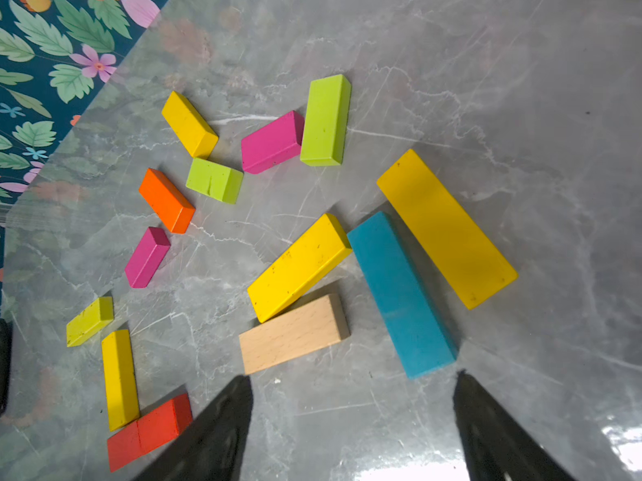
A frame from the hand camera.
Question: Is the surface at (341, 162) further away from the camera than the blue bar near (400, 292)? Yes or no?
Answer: Yes.

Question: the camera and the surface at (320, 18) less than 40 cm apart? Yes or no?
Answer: Yes.

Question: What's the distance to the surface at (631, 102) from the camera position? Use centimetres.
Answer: ~12.1 cm.

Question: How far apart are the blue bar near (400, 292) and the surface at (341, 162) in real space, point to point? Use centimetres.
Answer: ~10.1 cm.

